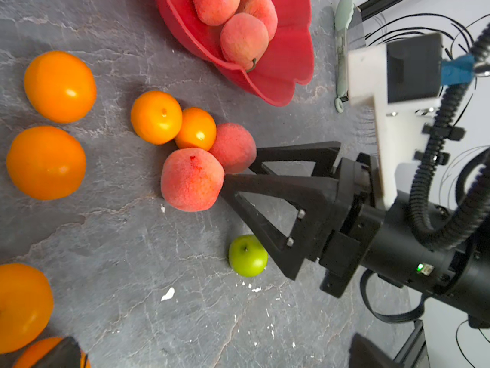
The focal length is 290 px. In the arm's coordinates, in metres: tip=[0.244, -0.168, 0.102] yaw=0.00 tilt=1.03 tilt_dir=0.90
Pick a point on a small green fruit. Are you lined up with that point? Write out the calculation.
Small green fruit: pixel (247, 255)
Going straight down, the gripper lands at: (92, 316)
Offset right in the picture ≈ 0.108 m
Offset up in the picture ≈ 0.031 m
Picture right, in the arm's axes = (cos(yaw), sin(yaw)) = (cos(0.00), sin(0.00)) = (1.000, 0.000)
Picture up, in the arm's axes = (-sin(yaw), cos(yaw)) = (0.000, 1.000)
Move = offset right × picture right + offset up × picture up = 0.108 × (1.000, 0.000) + 0.031 × (0.000, 1.000) = (0.108, 0.031) m
Goal = tip + move = (0.244, -0.168) + (0.108, 0.031) = (0.352, -0.137) m
Length of the move = √(0.108² + 0.031²) = 0.112 m
Lined up (within 0.02 m)? 0.112 ≥ 0.02, so no
